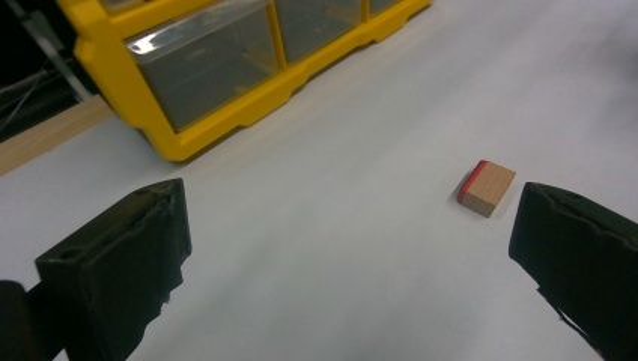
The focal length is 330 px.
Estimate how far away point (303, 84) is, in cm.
34.2
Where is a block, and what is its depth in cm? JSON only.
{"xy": [488, 187], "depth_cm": 21.9}
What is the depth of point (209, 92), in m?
0.270
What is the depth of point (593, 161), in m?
0.242
